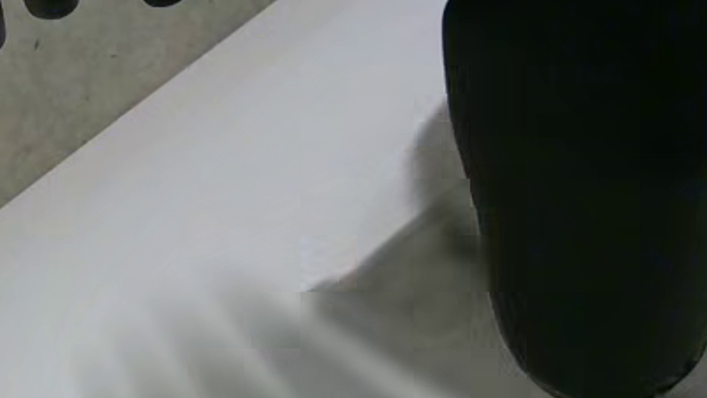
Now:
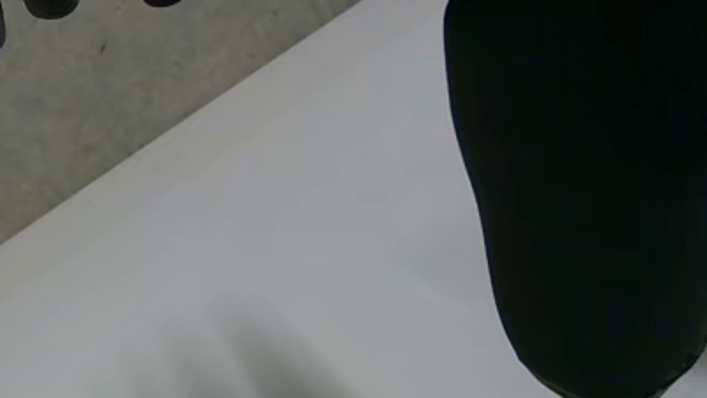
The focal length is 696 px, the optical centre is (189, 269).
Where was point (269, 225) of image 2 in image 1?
[208, 217]
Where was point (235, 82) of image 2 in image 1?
[175, 72]
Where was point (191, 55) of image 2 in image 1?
[128, 47]
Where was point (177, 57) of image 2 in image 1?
[114, 50]
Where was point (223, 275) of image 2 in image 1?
[164, 270]
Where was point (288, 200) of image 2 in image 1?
[227, 190]
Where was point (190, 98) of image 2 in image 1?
[129, 91]
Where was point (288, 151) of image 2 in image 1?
[227, 140]
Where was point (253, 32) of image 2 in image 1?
[190, 21]
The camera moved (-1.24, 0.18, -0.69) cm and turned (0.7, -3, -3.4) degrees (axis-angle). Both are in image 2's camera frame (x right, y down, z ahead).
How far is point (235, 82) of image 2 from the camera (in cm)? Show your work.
In image 1: (175, 72)
Lens distortion: small
Without the rotation = (175, 72) rotated by (-0.7, 3, 3.4) degrees = (223, 82)
Disparity in x = 223 − 235 = -12 px
Pixels from centre = 223 − 189 = 34 px
Depth = (focal length × move right − pixels from centre × move ahead) ÷ disparity = (696 × (-1.24) − 34 × (-0.69)) ÷ (-12) = (-863.04 − (-23.46)) ÷ (-12) = -839.58 ÷ (-12) = 70.0 cm
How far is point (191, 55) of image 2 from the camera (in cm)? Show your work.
In image 1: (128, 47)
Lens distortion: small
Without the rotation = (128, 47) rotated by (-0.7, 3, 3.4) degrees = (178, 55)
Disparity in x = 178 − 191 = -13 px
Pixels from centre = 178 − 189 = -11 px
Depth = (focal length × move right − pixels from centre × move ahead) ÷ disparity = (696 × (-1.24) − (-11) × (-0.69)) ÷ (-13) = (-863.04 − 7.59) ÷ (-13) = -870.63 ÷ (-13) = 67.0 cm
